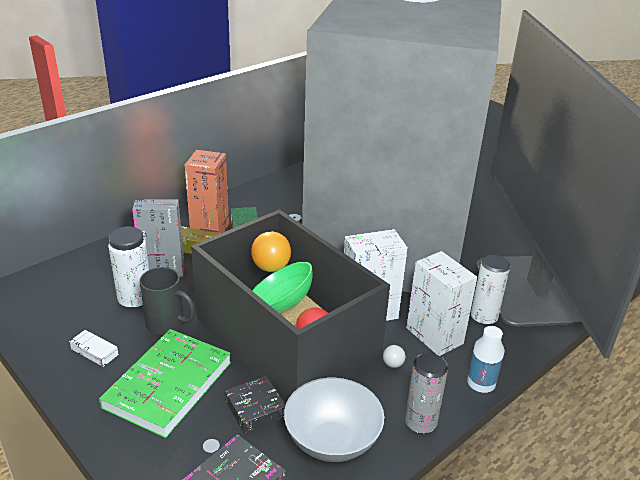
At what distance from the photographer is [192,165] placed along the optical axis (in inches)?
57.00

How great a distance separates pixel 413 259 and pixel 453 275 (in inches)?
6.81

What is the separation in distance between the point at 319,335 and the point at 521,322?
1.515 ft

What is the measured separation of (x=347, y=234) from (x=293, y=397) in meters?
0.39

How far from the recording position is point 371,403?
3.626 ft

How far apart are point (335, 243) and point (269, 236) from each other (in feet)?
0.62

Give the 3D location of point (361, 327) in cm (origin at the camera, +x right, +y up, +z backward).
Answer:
(6.9, -14.6, -115.8)

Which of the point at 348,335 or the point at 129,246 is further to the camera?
the point at 129,246

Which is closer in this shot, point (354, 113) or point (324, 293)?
point (354, 113)

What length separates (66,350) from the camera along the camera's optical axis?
1242mm

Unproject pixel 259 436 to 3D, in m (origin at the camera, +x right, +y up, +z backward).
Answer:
(-0.096, -0.312, -1.098)

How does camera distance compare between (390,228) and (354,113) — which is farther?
(390,228)

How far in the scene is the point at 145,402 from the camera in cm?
111.7

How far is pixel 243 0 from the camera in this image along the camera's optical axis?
434.2cm

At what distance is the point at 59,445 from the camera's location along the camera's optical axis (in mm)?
1726

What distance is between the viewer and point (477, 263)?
1.49 metres

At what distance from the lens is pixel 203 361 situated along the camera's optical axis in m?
1.20
